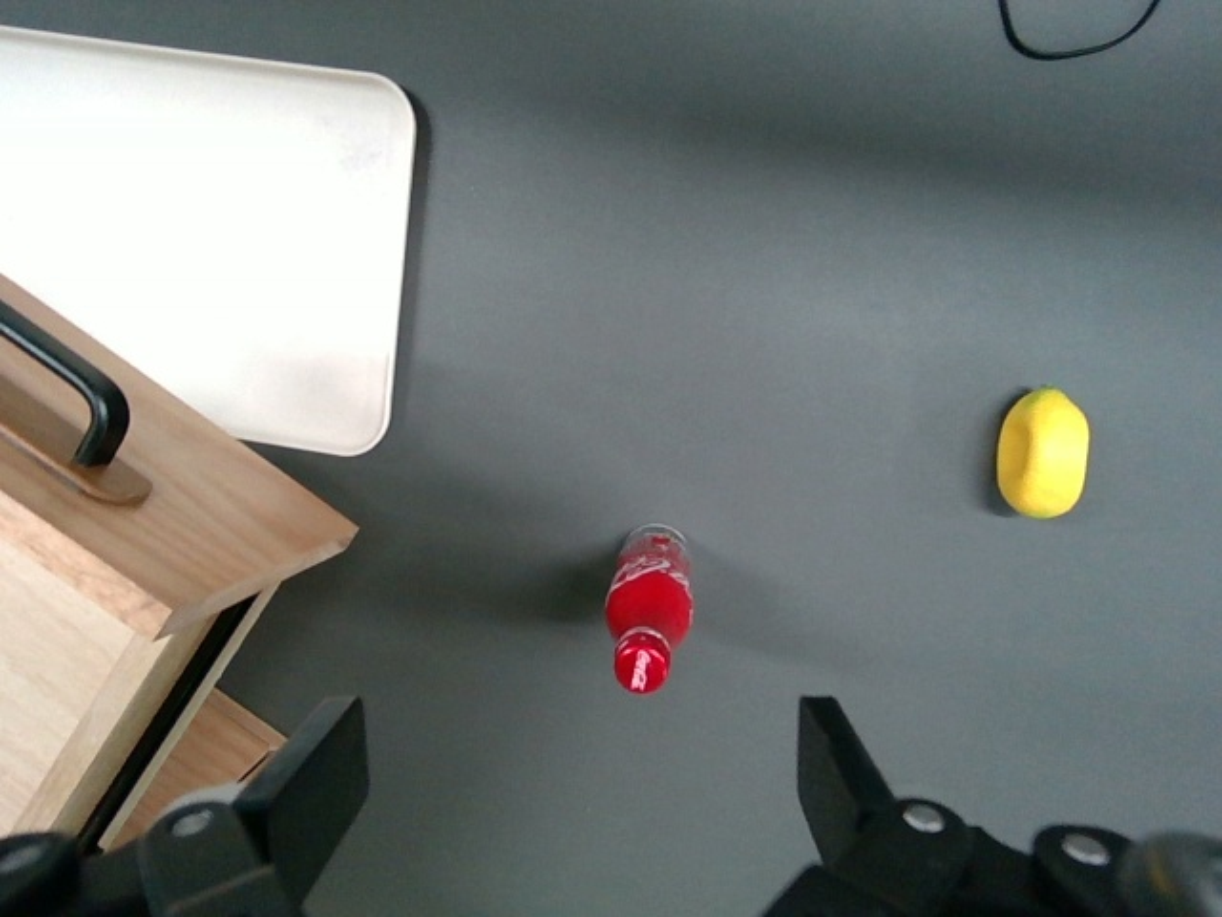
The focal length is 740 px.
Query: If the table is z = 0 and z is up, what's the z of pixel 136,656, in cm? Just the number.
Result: 27.5
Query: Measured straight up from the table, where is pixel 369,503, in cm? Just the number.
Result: 0.0
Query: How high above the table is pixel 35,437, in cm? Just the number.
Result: 27.3
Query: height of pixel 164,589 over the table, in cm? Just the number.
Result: 29.7
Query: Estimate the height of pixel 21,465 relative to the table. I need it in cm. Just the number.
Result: 28.6
